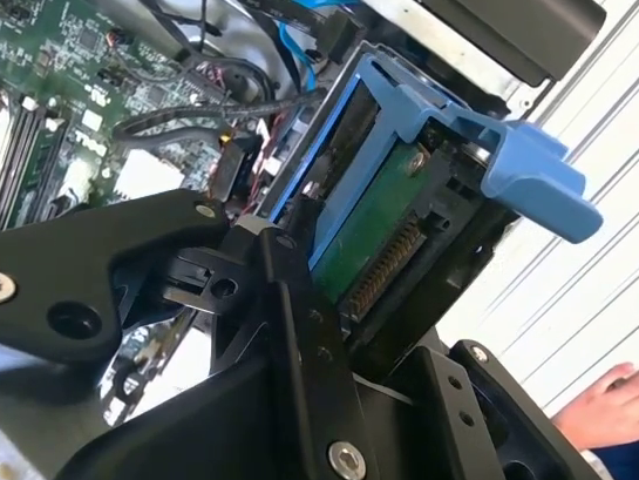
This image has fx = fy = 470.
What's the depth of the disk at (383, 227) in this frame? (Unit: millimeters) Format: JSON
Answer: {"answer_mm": 108}
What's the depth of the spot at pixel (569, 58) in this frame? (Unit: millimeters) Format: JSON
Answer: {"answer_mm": 181}
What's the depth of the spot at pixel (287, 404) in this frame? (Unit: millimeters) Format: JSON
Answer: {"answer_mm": 72}
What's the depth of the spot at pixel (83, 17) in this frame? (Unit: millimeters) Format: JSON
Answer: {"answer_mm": 335}
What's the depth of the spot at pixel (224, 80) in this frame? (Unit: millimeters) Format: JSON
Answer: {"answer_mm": 342}
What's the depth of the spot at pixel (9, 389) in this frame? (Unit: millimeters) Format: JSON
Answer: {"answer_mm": 63}
